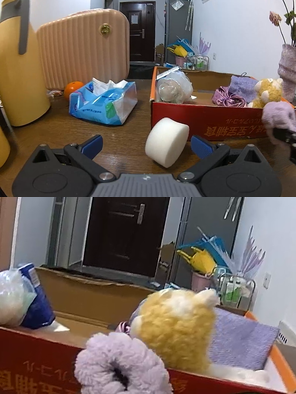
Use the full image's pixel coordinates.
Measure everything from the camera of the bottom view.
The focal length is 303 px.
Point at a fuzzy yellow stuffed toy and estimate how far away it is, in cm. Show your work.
Location: (177, 323)
Edge pixels: (131, 323), (212, 332)
Apparent size = sqrt((212 - 131)^2 + (332 - 323)^2) = 81 px
Real size ≈ 5.5 cm
Depth = focal length * real size / apparent size = 303 * 5.5 / 81 = 20.6 cm
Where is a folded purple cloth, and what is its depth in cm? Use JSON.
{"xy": [242, 345], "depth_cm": 28.1}
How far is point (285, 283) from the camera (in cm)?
139.4
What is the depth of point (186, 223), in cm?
274.3
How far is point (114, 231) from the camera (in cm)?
449.0
